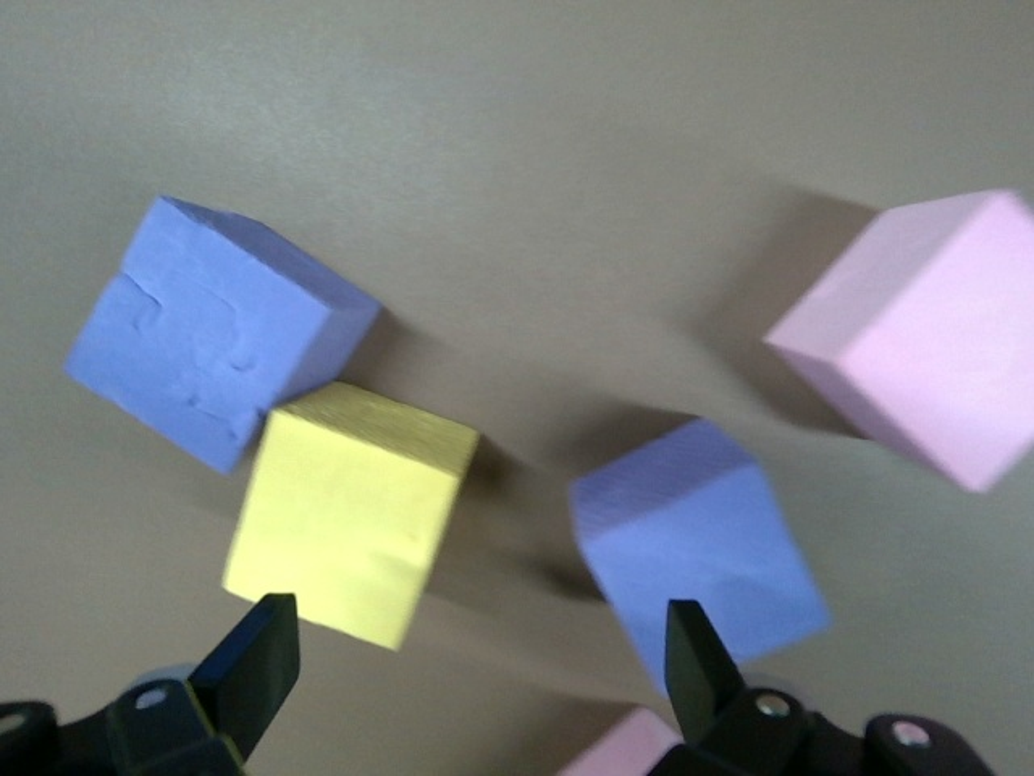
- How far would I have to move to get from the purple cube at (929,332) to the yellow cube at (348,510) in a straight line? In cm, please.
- roughly 17.7 cm
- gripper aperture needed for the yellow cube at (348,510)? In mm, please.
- Around 60 mm, I'd say.
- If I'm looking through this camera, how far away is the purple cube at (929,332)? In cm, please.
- Estimated at 17.5 cm.
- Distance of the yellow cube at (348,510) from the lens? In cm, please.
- I'd say 19.1 cm.
